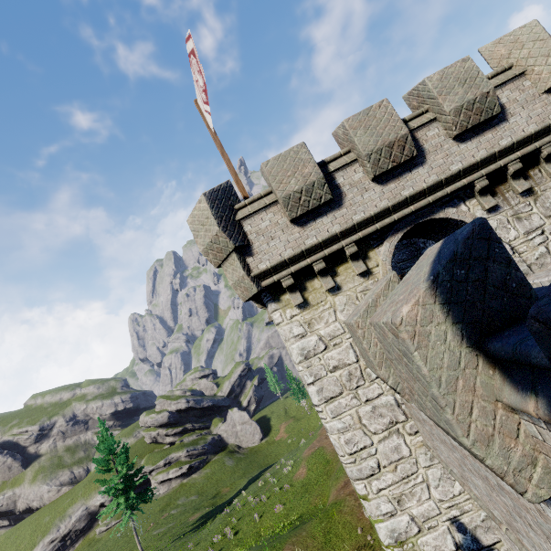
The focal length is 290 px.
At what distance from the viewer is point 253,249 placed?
27.5 feet

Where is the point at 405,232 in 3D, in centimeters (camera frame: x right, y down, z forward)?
(373, -123, 837)

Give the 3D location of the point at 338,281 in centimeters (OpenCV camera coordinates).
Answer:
(183, 18, 842)

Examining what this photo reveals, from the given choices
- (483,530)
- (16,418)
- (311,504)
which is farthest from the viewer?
(16,418)

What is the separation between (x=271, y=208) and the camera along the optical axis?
852 cm

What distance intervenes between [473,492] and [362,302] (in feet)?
12.8

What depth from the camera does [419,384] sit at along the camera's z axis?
291 cm

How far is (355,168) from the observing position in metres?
8.40

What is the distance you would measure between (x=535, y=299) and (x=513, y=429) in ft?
3.76

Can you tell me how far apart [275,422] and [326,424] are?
64.7m

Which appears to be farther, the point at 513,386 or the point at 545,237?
the point at 545,237

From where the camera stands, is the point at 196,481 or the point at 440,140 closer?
the point at 440,140

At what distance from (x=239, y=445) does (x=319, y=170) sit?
6746cm

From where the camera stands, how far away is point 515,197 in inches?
322

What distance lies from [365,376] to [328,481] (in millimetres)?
21842

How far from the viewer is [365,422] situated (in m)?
7.74

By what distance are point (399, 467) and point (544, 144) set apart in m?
9.48

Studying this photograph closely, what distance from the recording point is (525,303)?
259 centimetres

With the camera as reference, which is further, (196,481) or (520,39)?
(196,481)

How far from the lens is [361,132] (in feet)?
26.2

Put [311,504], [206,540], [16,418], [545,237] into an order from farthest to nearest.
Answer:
[16,418]
[206,540]
[311,504]
[545,237]

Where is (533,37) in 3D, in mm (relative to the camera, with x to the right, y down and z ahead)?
(7016, -6486, 7964)

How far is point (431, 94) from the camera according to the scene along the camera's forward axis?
8.08 metres
